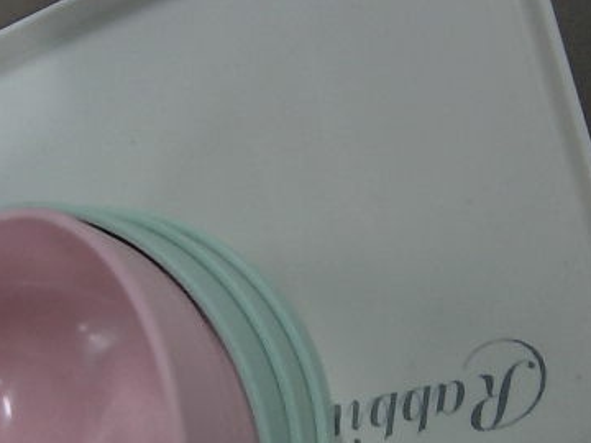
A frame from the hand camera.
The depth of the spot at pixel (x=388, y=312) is 25 cm.
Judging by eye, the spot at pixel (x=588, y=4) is 24 cm from the camera.
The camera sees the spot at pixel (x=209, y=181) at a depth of 27 cm.
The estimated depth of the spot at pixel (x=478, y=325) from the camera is 24 cm.
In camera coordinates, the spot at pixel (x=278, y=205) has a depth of 27 cm.
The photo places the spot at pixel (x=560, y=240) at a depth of 23 cm.
